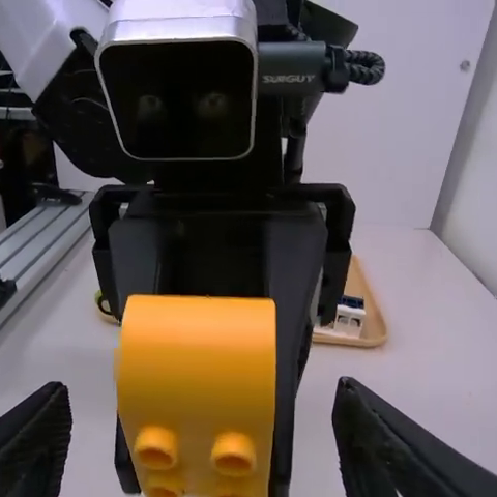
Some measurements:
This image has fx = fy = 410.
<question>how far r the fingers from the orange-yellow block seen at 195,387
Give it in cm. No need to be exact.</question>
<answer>~2 cm</answer>
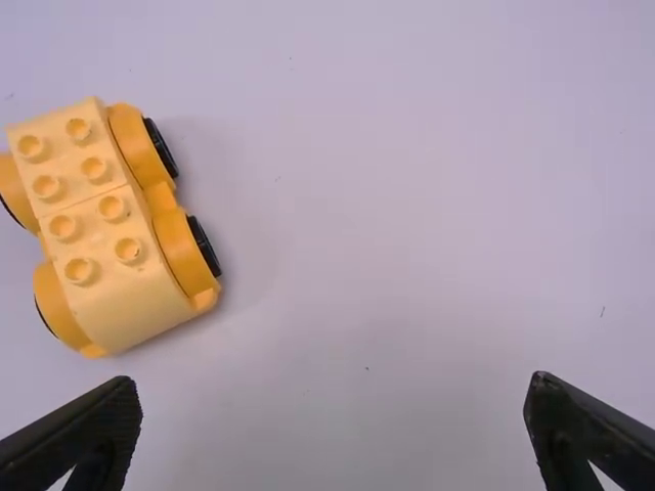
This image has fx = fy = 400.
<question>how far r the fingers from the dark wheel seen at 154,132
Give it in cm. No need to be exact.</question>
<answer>~12 cm</answer>
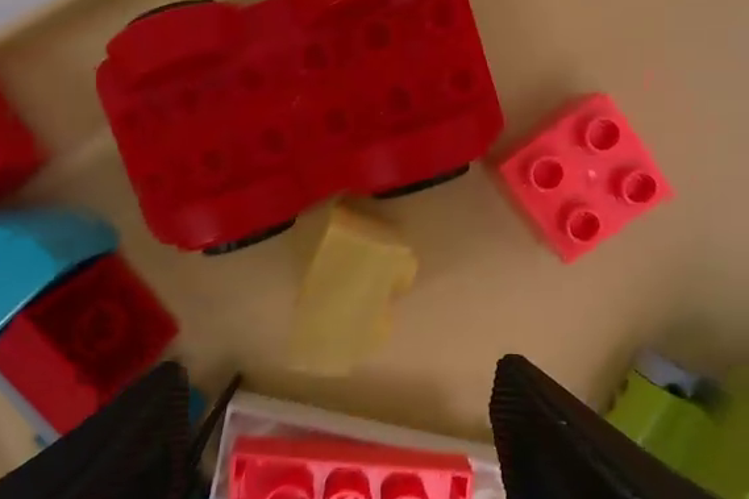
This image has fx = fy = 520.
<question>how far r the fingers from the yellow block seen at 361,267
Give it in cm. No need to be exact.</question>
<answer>~5 cm</answer>
